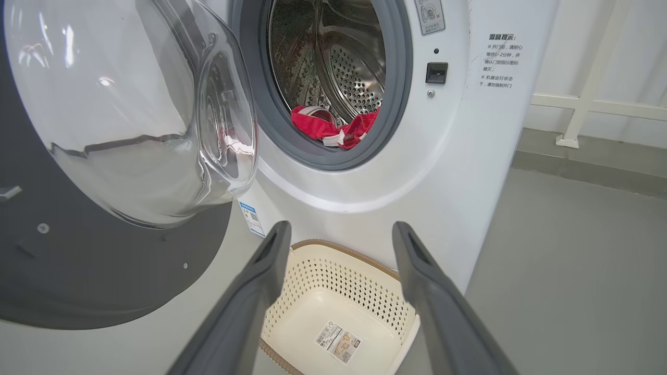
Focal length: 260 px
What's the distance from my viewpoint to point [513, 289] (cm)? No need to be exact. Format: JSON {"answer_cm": 59}
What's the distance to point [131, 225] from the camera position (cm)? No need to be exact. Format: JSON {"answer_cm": 25}
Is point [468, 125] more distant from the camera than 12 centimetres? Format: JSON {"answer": true}
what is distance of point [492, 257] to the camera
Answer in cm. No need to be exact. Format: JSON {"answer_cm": 68}
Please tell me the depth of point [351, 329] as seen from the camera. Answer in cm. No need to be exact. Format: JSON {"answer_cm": 56}
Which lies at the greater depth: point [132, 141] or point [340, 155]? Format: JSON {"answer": "point [340, 155]"}
